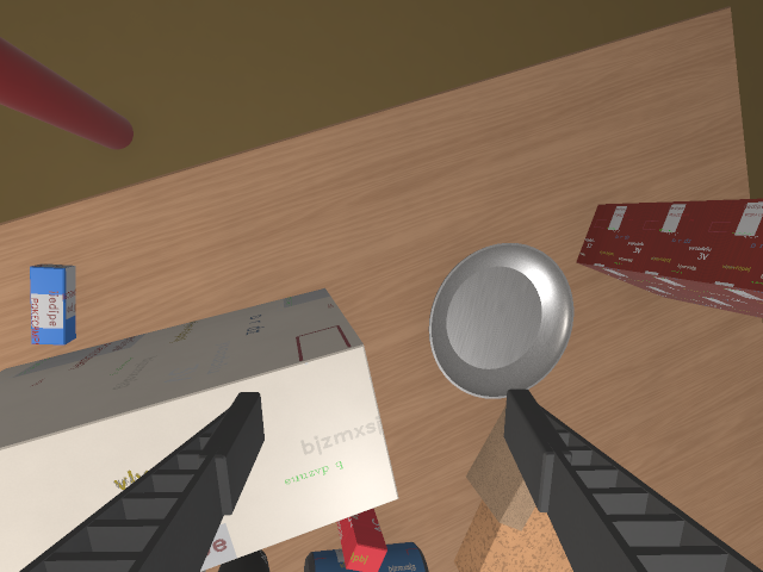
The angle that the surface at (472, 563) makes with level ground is 90°.
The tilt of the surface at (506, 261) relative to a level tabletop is 24°.
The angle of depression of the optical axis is 73°.
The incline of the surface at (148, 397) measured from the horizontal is 90°.
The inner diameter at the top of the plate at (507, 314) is 150 mm.
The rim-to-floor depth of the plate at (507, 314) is 17 mm.
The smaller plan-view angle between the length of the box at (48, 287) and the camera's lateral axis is 84°.
